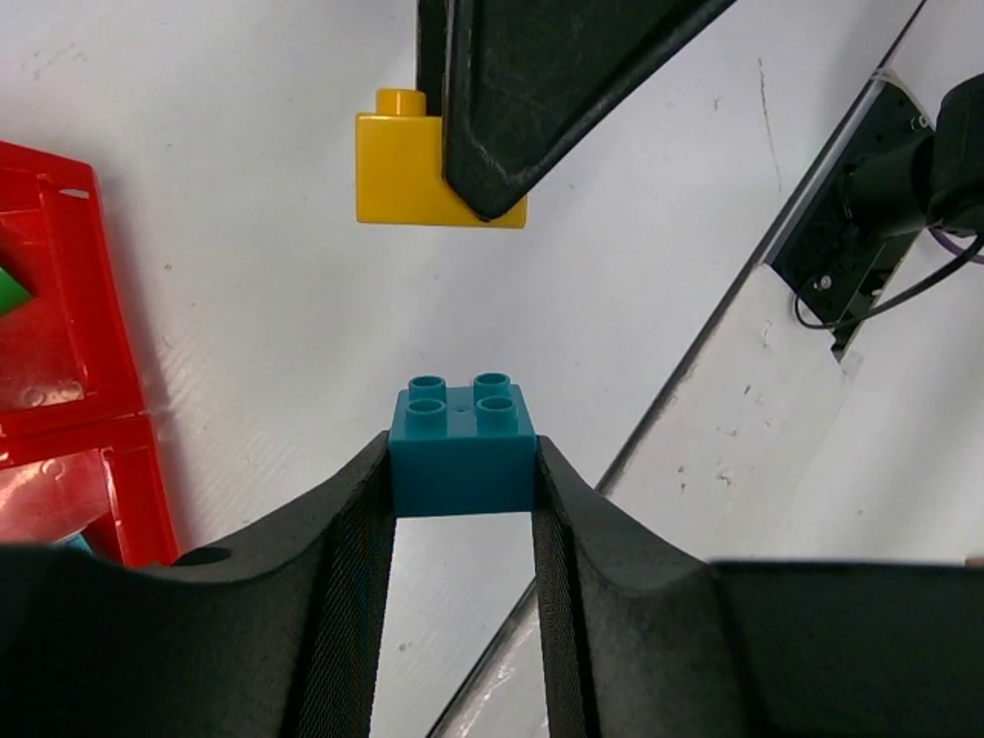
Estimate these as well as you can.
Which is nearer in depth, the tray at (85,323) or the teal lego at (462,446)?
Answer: I'd say the teal lego.
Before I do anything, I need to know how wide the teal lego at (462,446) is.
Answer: Around 3.0 cm across.
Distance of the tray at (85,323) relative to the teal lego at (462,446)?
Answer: Estimated: 22.9 cm.
